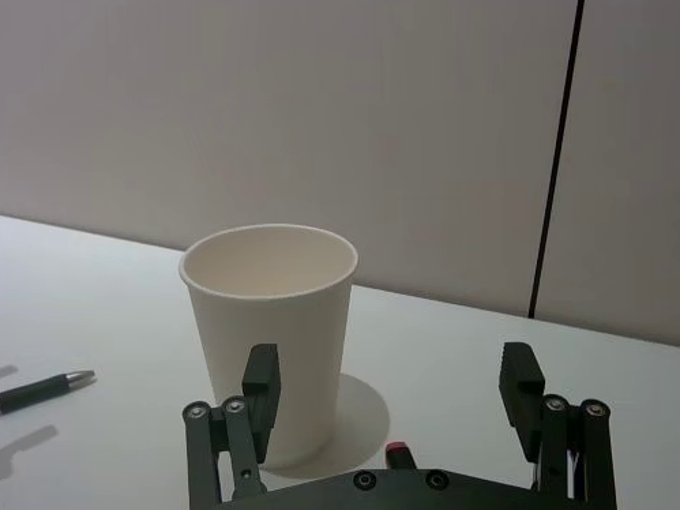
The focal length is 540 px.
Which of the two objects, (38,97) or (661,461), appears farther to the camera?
(38,97)

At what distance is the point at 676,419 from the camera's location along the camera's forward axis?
0.329 metres

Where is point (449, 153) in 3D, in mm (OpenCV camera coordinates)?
(85, -79, 413)

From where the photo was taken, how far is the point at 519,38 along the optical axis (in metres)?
0.362

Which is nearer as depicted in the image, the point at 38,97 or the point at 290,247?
the point at 290,247

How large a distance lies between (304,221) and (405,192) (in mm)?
100

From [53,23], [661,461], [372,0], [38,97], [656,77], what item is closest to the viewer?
[661,461]

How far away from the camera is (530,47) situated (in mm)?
362

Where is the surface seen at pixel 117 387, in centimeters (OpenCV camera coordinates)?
(-14.6, 8.7, 35.6)

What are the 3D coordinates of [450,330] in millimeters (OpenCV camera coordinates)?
(87, 60, 422)

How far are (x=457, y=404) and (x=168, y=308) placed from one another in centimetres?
24.5

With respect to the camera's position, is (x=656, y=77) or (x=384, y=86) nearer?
(x=656, y=77)

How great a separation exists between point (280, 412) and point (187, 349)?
5.78 inches

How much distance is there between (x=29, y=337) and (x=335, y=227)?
0.256 metres

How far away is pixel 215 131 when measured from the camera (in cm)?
48.3

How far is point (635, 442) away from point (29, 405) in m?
0.370

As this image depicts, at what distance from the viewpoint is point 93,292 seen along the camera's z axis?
471mm

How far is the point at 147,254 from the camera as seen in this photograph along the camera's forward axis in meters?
0.542

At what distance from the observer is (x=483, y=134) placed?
0.398m

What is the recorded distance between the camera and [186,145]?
50.2 cm

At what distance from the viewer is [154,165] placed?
525 millimetres

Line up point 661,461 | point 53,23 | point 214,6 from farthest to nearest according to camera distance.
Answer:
point 53,23 > point 214,6 > point 661,461

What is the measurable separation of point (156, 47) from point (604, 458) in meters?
0.470
